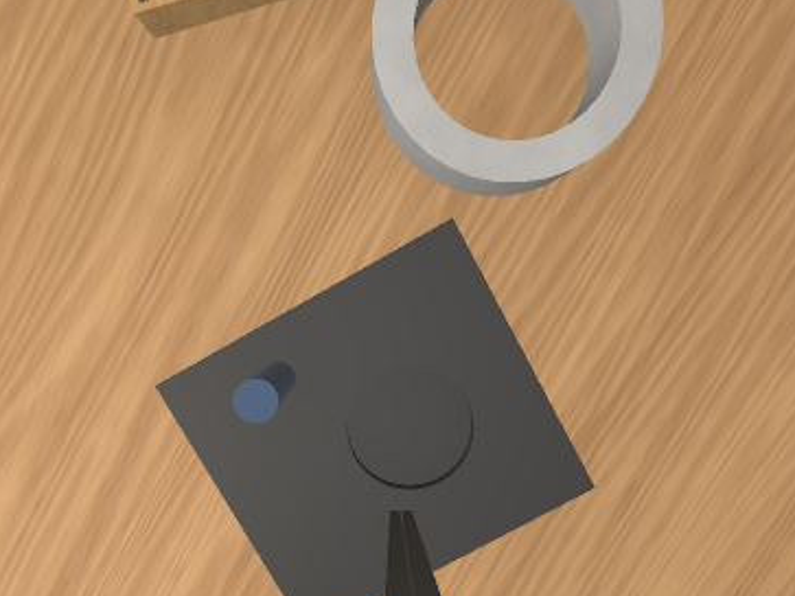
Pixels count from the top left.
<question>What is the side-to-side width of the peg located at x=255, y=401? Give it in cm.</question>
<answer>1.6</answer>
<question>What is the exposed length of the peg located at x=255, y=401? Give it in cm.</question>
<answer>3.8</answer>
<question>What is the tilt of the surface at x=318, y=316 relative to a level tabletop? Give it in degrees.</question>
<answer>0</answer>
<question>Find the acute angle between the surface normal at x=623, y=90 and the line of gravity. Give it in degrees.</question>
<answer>0</answer>
